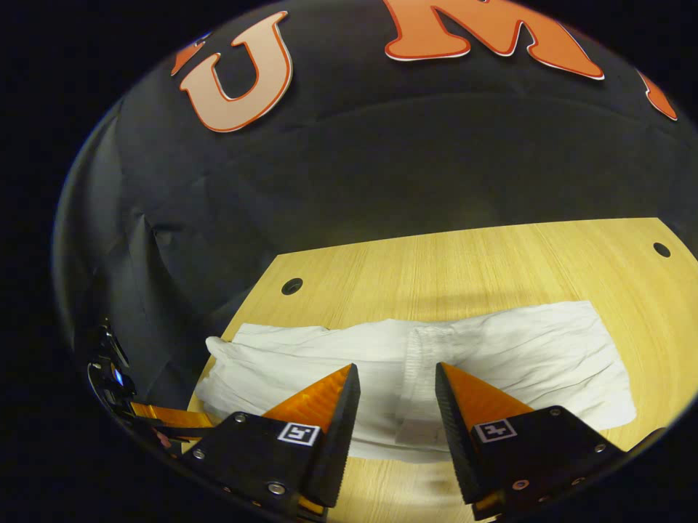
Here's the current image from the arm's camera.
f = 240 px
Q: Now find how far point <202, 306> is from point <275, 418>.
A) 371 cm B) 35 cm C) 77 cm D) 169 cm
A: C)
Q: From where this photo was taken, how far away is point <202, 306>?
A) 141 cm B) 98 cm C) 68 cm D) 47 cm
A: C)
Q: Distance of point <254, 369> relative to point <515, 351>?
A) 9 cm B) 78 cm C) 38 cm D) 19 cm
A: C)
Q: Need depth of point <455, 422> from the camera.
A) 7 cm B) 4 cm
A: A)
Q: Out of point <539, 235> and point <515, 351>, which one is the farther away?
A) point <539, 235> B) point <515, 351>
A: A)
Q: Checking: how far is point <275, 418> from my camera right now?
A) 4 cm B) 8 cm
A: B)
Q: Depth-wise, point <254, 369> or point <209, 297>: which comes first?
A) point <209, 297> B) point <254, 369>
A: B)
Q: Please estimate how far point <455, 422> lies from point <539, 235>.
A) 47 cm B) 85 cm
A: A)
